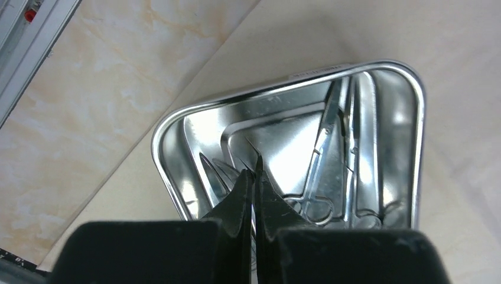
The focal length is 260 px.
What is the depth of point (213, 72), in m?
0.17
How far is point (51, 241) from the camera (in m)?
0.23
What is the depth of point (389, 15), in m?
0.16
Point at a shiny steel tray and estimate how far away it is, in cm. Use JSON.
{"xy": [343, 153], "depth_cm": 20.3}
